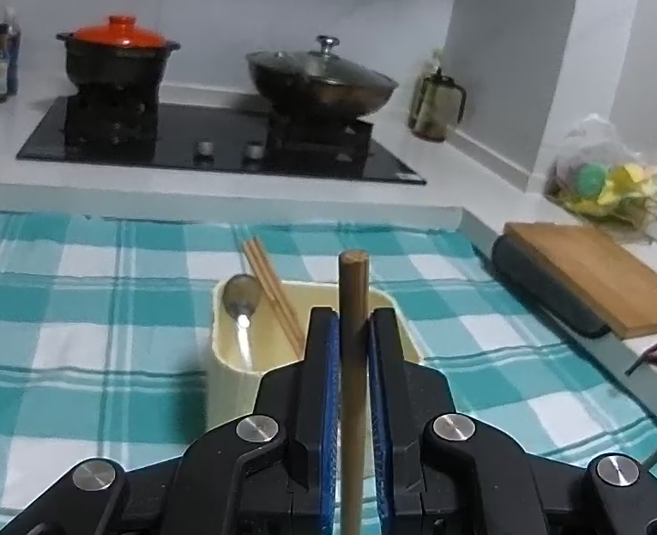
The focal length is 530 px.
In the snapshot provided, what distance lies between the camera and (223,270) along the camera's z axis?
711 mm

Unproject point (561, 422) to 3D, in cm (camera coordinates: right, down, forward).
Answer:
(26.0, 18.3, 54.5)

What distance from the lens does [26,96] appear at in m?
1.053

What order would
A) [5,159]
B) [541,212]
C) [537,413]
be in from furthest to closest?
[541,212] > [5,159] > [537,413]

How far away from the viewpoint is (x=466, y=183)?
3.527ft

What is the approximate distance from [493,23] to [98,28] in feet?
3.037

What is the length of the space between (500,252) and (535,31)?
1.852 feet

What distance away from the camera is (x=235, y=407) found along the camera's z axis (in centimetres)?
38.2

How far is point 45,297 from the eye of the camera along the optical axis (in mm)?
567

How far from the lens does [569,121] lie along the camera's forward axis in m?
1.037

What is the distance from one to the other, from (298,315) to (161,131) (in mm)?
668

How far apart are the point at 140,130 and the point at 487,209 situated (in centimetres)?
67.3

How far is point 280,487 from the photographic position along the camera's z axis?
0.077 metres

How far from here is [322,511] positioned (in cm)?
7.2

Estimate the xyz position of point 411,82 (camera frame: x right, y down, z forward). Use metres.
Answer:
(0.233, -0.516, 1.416)

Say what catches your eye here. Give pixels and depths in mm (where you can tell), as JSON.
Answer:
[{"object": "cream utensil holder", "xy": [232, 386], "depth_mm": 372}, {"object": "teal checked cloth", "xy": [27, 360], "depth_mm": 474}, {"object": "light wooden chopstick", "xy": [350, 437]}]

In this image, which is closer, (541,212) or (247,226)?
(247,226)

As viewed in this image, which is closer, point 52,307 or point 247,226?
point 52,307
